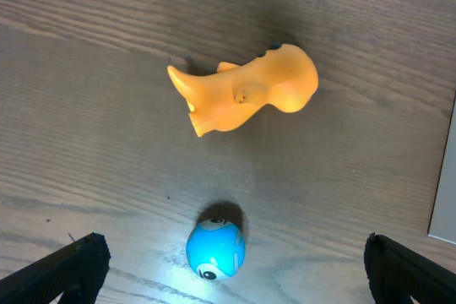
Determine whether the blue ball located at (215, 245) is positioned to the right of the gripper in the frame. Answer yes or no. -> no
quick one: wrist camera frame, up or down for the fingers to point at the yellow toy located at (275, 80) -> up
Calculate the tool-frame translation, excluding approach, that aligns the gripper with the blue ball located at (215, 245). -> left by 16 mm, down by 115 mm
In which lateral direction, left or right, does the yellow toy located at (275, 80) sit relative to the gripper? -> right
